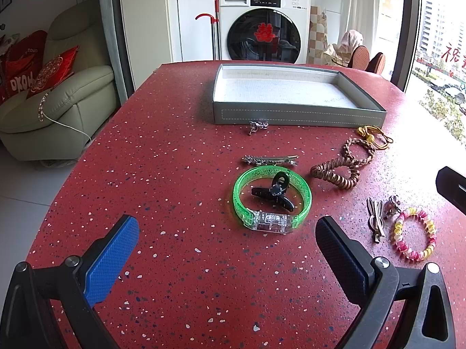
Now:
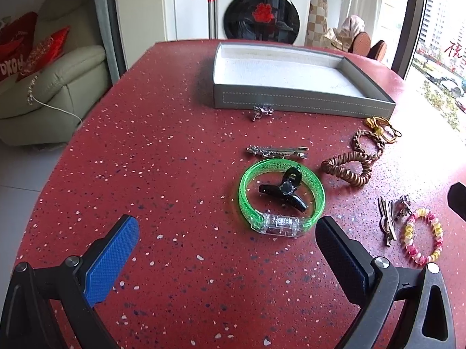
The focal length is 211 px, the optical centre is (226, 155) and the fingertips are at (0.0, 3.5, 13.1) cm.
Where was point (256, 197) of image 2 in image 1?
[249, 200]
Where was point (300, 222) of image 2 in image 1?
[288, 219]
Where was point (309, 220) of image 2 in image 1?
[296, 217]
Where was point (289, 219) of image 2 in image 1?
[277, 216]
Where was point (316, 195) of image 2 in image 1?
[304, 196]
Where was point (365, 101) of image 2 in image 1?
[356, 111]
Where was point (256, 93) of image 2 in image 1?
[253, 109]
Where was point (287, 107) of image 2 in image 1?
[281, 121]
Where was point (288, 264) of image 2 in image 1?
[277, 257]
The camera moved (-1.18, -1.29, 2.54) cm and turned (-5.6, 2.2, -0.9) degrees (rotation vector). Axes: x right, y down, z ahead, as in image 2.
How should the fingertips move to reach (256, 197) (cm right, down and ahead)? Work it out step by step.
Match in image 1: (249, 200)
Lens distortion: small
Corrected for the turn = (249, 200) rotated by (5.6, -2.2, 0.9) degrees = (240, 179)
Parallax in y = 179 - 197 = -18 px
Pixels from centre = 179 - 155 = 24 px
Depth = (focal length * move down - pixels from centre * move ahead) / parallax = (211 * (-1.29) - 24 * 2.54) / (-18) = (-272.19 - 60.96) / (-18) = -333.15 / (-18) = 18.5 cm
Right of the camera = (x - centre x) * depth / focal length = (256 - 226) * 18.5 / 211 = 2.6 cm
Down from the camera = (y - centre y) * depth / focal length = (197 - 155) * 18.5 / 211 = 3.7 cm
From the fingertips = (right, down, depth) - fingertips = (2.6, 3.7, 18.5) - (0.0, 3.5, 13.1) = (2.6, 0.2, 5.4) cm
Would the fingertips close on that exact spot? no
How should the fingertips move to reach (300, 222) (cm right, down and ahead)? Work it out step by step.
Match in image 1: (288, 219)
Lens distortion: small
Corrected for the turn = (288, 219) rotated by (5.6, -2.2, 0.9) degrees = (277, 197)
Parallax in y = 197 - 222 = -25 px
Pixels from centre = 197 - 155 = 42 px
Depth = (focal length * move down - pixels from centre * move ahead) / parallax = (211 * (-1.29) - 42 * 2.54) / (-25) = (-272.19 - 106.68) / (-25) = -378.87 / (-25) = 15.2 cm
Right of the camera ~ 5.8 cm
Down from the camera ~ 5.2 cm
From the fingertips = (right, down, depth) - fingertips = (5.8, 5.2, 15.2) - (0.0, 3.5, 13.1) = (5.8, 1.7, 2.1) cm
Would the fingertips close on that exact spot? no
